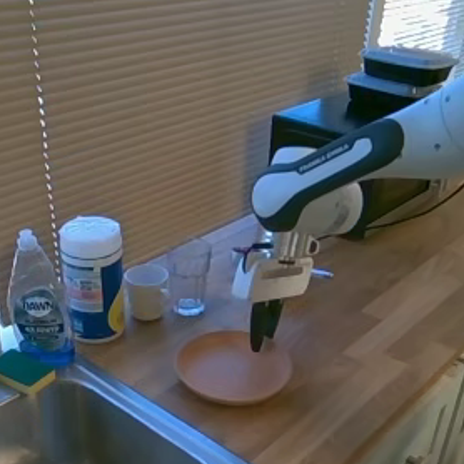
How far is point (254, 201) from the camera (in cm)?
98.7
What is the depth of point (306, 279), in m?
1.197
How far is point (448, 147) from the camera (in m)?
0.805
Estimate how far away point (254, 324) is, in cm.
114.7
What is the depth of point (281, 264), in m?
1.108
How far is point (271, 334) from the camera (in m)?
1.174
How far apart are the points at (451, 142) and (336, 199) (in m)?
0.207
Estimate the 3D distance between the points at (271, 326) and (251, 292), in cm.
12.8
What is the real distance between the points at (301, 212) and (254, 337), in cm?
28.0
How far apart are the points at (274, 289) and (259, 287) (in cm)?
4.9
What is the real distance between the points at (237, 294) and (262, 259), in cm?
6.9
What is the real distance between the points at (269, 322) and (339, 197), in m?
0.276
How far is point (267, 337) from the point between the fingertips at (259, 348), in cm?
2.3
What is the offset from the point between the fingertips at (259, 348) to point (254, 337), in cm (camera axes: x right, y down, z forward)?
-1.2, -1.9, -2.2
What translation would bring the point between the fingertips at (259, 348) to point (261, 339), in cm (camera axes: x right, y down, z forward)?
-0.2, -1.6, -2.8
